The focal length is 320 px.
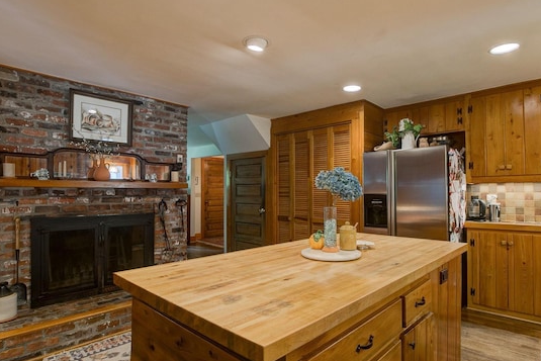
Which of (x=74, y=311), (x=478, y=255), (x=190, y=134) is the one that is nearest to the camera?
(x=74, y=311)

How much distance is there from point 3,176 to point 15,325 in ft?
4.03

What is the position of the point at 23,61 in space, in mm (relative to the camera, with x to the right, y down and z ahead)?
(-2070, -1000, 2661)

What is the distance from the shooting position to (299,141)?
175 inches

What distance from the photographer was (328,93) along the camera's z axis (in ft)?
11.6

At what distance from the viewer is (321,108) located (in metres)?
4.17

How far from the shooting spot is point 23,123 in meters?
2.87

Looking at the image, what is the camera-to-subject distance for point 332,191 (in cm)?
175

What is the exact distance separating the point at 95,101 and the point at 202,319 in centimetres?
317

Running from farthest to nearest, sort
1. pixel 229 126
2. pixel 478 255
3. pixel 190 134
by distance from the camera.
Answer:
pixel 190 134
pixel 229 126
pixel 478 255

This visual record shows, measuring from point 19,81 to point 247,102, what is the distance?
225cm

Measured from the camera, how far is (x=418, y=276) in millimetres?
1334

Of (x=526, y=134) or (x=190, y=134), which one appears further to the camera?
(x=190, y=134)

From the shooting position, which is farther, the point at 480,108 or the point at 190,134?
the point at 190,134

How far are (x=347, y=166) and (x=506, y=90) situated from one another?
175 centimetres

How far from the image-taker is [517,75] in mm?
2946

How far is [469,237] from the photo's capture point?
3292mm

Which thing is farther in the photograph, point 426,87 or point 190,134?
point 190,134

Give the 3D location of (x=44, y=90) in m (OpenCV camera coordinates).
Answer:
(-2.13, -0.85, 2.99)

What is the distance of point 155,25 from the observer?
2083 mm

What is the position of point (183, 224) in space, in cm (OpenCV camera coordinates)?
(-108, 55, 390)

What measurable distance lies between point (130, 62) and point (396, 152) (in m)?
2.77

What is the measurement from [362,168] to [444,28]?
185cm
